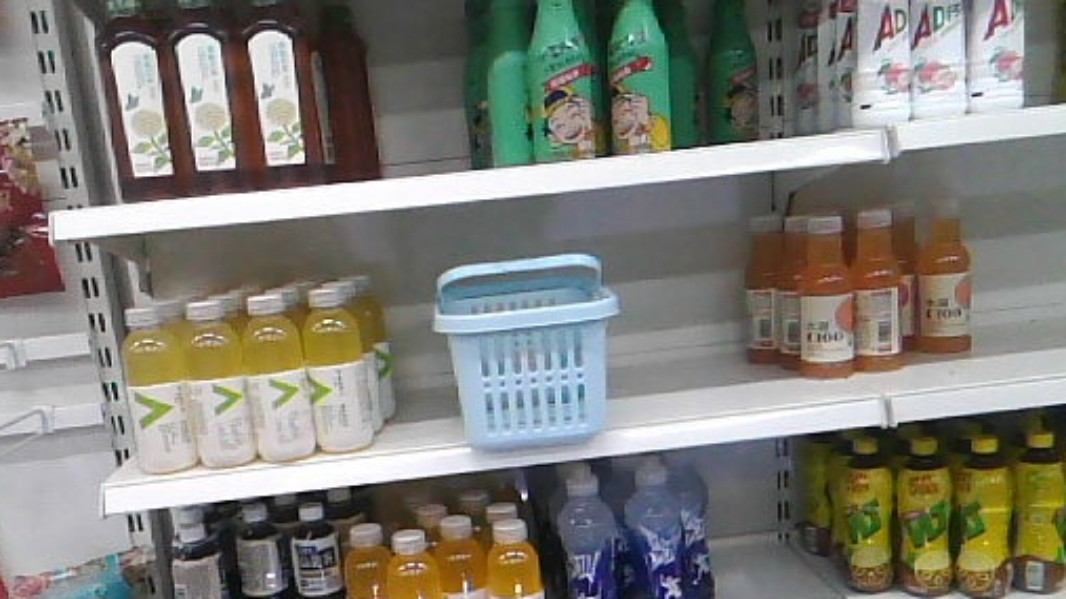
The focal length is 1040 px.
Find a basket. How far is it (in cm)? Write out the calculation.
Pixel: (526, 354)
Edges: (452, 361), (607, 344)
Apparent size = sqrt((607 - 452)^2 + (361 - 344)^2) = 156 px
Actual size ≈ 16.2 cm
Depth = focal length * actual size / apparent size = 1040 * 16.2 / 156 = 108.0 cm
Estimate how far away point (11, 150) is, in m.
1.300
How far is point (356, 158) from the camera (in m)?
1.328
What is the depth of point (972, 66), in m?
1.180
